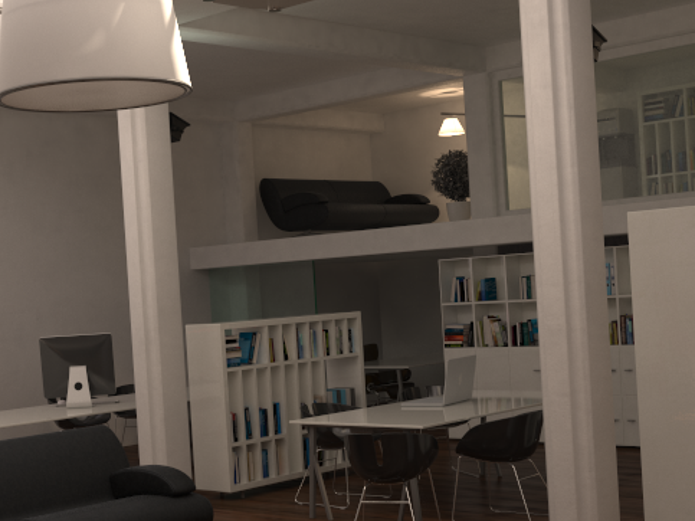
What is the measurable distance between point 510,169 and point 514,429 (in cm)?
700

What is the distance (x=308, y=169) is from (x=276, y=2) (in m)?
14.8

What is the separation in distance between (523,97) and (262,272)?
486 centimetres

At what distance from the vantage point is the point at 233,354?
13.7 m

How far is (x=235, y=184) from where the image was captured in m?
20.9

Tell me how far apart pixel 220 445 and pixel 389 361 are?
7.63 meters

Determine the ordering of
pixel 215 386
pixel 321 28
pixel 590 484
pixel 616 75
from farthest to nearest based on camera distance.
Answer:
pixel 616 75 > pixel 321 28 > pixel 215 386 > pixel 590 484

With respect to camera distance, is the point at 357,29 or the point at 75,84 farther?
the point at 357,29

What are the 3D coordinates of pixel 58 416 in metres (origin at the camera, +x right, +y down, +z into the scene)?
(-3.25, 1.76, 14.09)

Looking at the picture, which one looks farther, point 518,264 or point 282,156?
point 282,156

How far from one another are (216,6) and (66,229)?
22.7 feet

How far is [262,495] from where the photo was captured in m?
13.8

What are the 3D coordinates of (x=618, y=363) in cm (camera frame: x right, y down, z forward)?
(330, 128, 1616)

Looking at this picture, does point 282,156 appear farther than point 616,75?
Yes

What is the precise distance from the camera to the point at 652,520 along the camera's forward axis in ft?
37.1

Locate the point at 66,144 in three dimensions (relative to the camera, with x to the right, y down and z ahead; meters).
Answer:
(-4.11, -1.71, 18.50)

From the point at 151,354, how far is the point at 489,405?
11.2 feet

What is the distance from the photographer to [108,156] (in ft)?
62.7

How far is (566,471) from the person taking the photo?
986 centimetres

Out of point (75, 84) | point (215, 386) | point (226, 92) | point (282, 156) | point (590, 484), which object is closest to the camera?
point (75, 84)

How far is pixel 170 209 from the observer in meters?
13.1

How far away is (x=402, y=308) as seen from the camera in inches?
934

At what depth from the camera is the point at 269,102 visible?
20.3 meters
